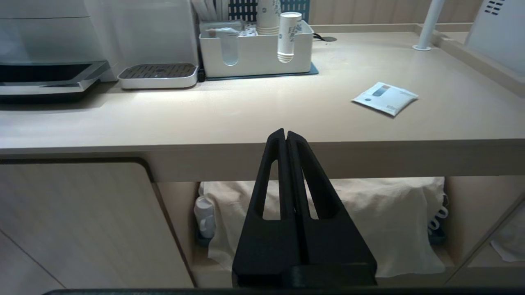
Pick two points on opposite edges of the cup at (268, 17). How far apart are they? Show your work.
Real size ≈ 6.0 cm
Edge pixels: (256, 17), (279, 17)
Size in the image = 279 - 256 = 23 px
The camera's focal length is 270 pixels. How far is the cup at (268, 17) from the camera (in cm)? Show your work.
Distance = focal length * real size / size in the image = 270 * 6.0 / 23 = 70.4 cm
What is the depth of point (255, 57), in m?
0.68
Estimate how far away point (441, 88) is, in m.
0.64
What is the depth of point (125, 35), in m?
0.66
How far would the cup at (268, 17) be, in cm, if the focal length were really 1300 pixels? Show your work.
Distance = focal length * real size / size in the image = 1300 * 6.0 / 23 = 339.1 cm
